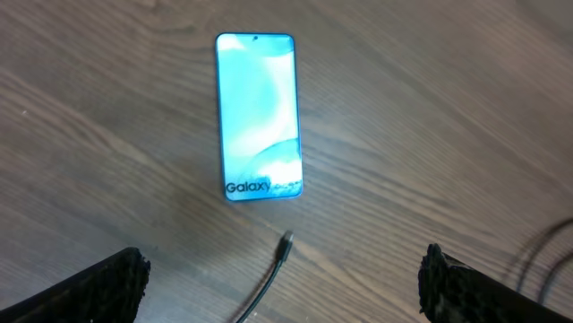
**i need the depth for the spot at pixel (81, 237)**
About 0.256 meters.

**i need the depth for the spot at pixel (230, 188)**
About 0.274 meters.

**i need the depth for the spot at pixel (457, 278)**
About 0.079 meters.

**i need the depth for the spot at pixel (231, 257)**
About 0.282 meters.

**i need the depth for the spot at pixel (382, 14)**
About 0.313 meters.

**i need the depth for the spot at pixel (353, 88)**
About 0.307 meters.

